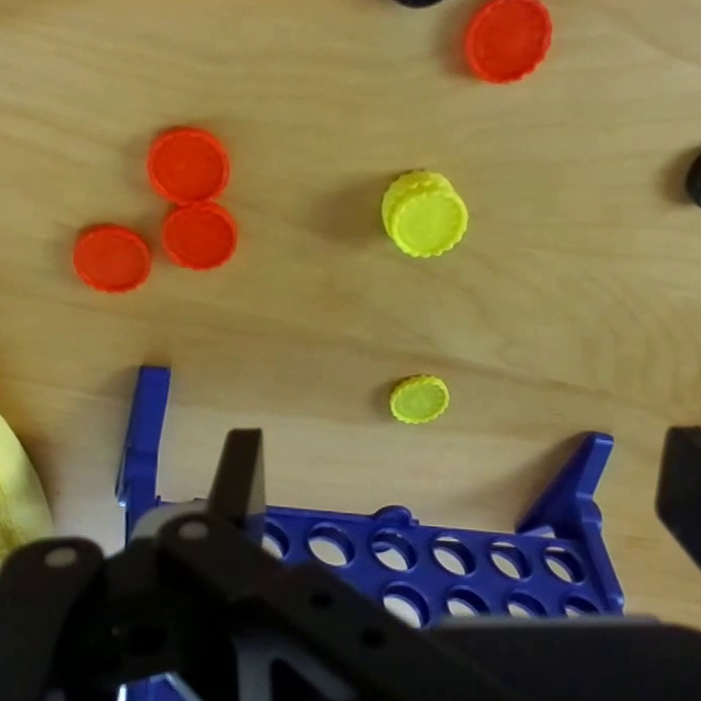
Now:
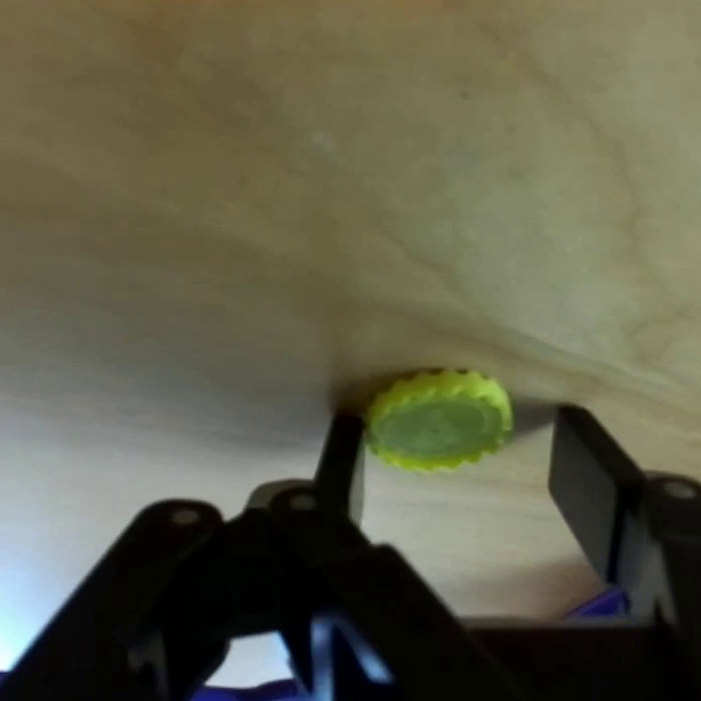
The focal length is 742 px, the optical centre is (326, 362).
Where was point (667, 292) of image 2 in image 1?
[504, 334]
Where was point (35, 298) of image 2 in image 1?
[281, 366]
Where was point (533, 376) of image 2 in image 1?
[466, 374]
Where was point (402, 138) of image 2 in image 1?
[399, 298]
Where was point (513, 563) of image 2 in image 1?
[488, 478]
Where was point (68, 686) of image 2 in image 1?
on the gripper
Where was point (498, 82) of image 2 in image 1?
[424, 279]
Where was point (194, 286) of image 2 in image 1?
[335, 354]
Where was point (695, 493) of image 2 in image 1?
on the gripper
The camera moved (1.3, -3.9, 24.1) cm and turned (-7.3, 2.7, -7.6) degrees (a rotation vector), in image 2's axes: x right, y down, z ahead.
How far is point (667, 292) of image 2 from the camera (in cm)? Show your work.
In image 1: (504, 334)
Lens distortion: small
Corrected for the turn = (504, 334) rotated by (7.3, -2.7, 7.6) degrees = (478, 261)
Disparity in x = 478 − 667 = -189 px
Pixels from centre = 478 − 326 = 152 px
Depth = (focal length × move right − pixels from centre × move ahead) / disparity = (742 × 1.3 − 152 × 24.1) / (-189) = (964.6 − 3663.2) / (-189) = -2698.6 / (-189) = 14.3 cm
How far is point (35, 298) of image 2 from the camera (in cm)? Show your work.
In image 1: (281, 366)
Lens distortion: small
Corrected for the turn = (281, 366) rotated by (7.3, -2.7, 7.6) degrees = (252, 263)
Disparity in x = 252 − 35 = 217 px
Pixels from centre = 252 − 326 = -74 px
Depth = (focal length × move right − pixels from centre × move ahead) / disparity = (742 × 1.3 − (-74) × 24.1) / 217 = (964.6 − (-1783.4)) / 217 = 2748 / 217 = 12.7 cm
